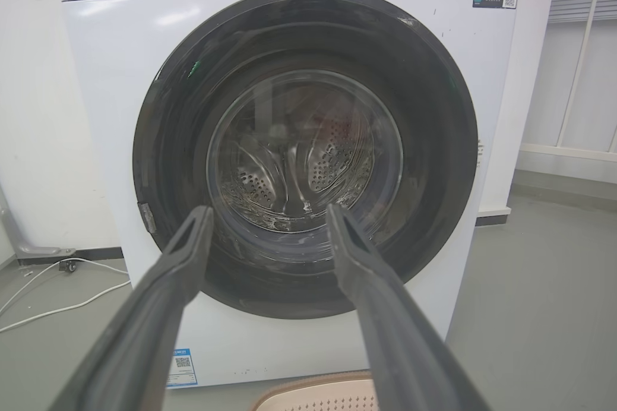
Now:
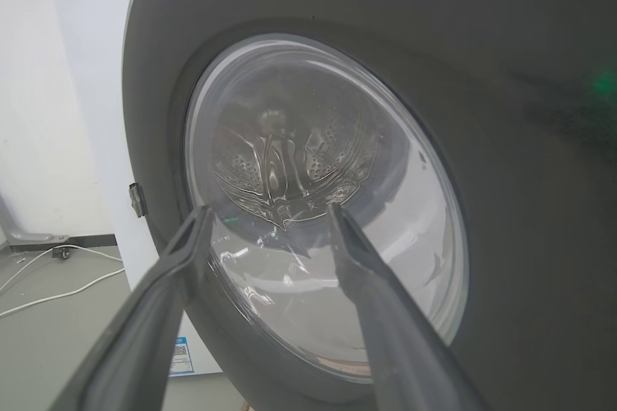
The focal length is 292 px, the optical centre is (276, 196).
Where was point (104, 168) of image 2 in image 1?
[113, 183]
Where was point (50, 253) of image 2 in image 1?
[57, 266]
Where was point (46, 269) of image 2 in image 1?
[52, 282]
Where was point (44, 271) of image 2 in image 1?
[51, 284]
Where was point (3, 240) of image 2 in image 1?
[11, 254]
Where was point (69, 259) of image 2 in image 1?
[76, 272]
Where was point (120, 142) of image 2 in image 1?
[128, 159]
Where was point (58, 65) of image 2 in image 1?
[67, 84]
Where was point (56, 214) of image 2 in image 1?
[63, 228]
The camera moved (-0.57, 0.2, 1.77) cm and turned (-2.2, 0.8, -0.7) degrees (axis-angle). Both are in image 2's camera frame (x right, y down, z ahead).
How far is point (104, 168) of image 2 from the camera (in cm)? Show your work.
In image 1: (113, 183)
Lens distortion: small
Without the rotation = (113, 183) rotated by (2.2, -0.8, 0.7) degrees = (107, 170)
Disparity in x = 107 - 104 = 3 px, too small to triangulate
Depth ≈ 41.1 cm
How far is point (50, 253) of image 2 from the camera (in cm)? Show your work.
In image 1: (57, 266)
Lens distortion: small
Without the rotation = (57, 266) rotated by (2.2, -0.8, 0.7) degrees = (52, 252)
Disparity in x = 52 - 50 = 2 px, too small to triangulate
Depth ≈ 108.2 cm
